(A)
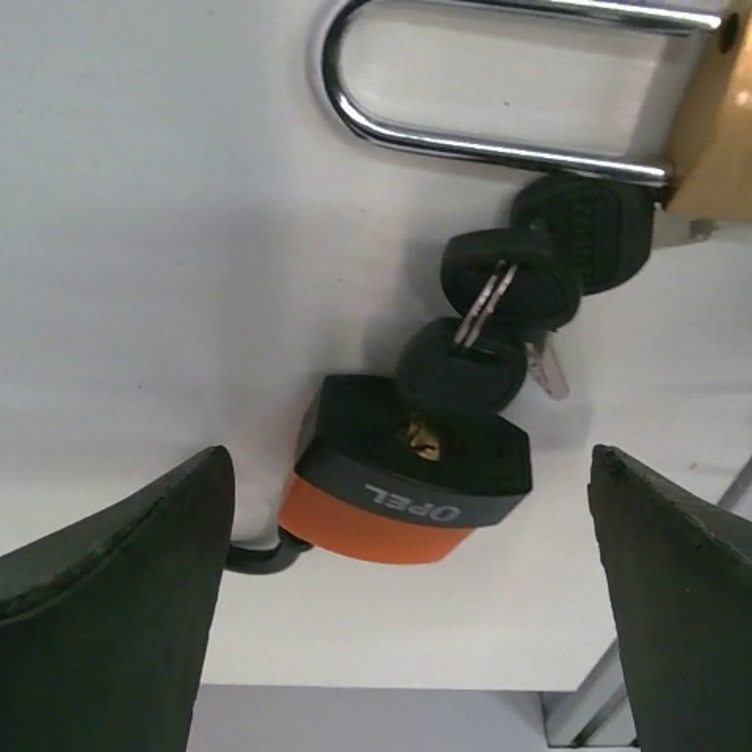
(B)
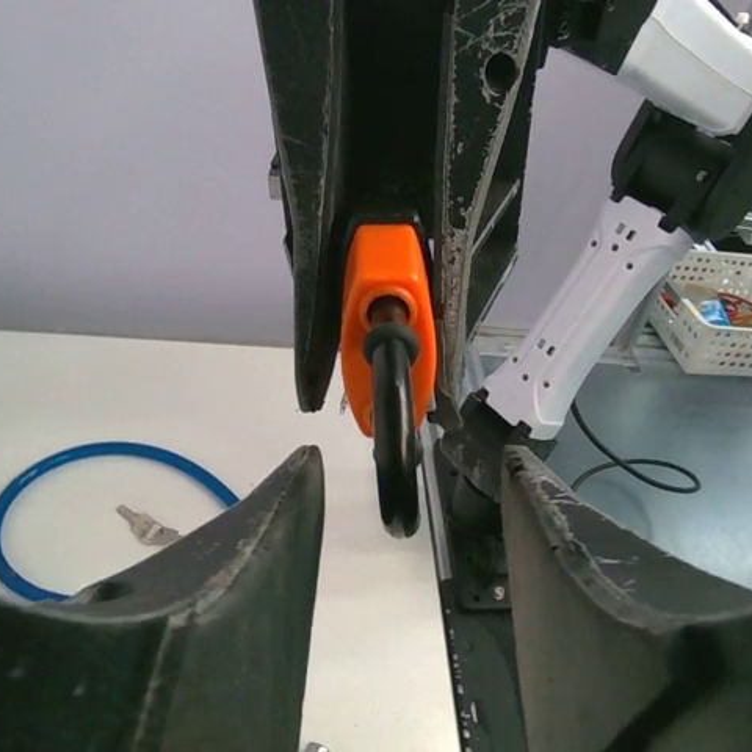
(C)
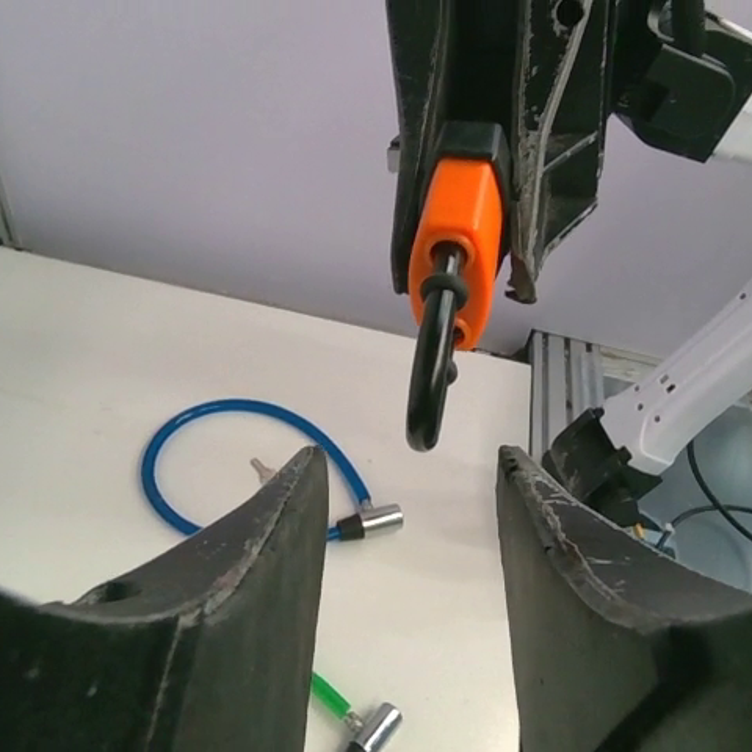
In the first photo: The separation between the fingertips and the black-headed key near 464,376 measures 1.4 inches.
